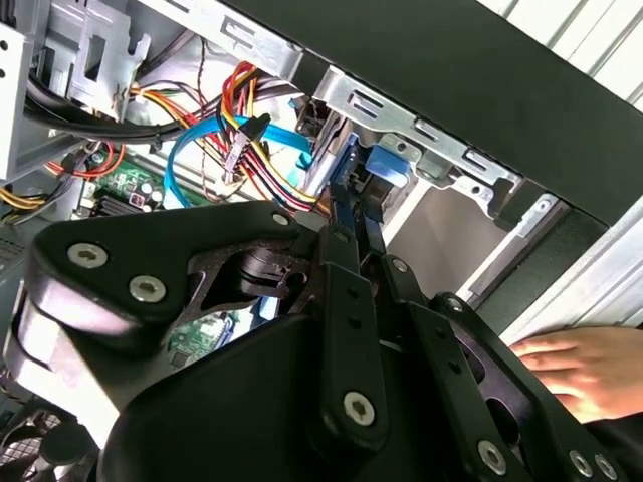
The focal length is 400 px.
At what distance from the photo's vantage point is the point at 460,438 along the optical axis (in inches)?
2.61

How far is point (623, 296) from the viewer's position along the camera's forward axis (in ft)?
1.25

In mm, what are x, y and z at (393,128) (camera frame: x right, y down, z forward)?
(26, -40, 143)

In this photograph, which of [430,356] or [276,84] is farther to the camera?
[276,84]

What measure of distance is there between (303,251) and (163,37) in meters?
0.24

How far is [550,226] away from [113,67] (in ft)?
0.83

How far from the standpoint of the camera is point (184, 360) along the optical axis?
420 millimetres

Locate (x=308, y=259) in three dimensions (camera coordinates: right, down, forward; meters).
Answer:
(-0.003, 0.006, 0.112)

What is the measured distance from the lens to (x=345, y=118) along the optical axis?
0.20 m

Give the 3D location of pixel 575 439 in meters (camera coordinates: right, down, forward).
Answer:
(0.053, 0.042, 0.082)

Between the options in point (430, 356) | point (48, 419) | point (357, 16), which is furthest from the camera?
point (48, 419)

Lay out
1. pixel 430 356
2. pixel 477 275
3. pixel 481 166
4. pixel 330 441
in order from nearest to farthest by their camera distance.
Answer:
pixel 330 441 < pixel 430 356 < pixel 481 166 < pixel 477 275

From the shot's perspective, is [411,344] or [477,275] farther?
[477,275]

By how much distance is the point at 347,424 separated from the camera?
6.0 cm

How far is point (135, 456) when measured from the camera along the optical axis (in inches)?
2.04

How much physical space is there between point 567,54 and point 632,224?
0.16 meters

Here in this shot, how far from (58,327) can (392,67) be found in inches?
4.59

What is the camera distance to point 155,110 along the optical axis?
1.002ft

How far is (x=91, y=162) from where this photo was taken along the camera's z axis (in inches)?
12.48

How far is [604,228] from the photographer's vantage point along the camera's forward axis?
152 millimetres

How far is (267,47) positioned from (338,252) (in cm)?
7.4

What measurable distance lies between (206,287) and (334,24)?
3.53 inches

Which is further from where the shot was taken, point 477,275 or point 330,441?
point 477,275
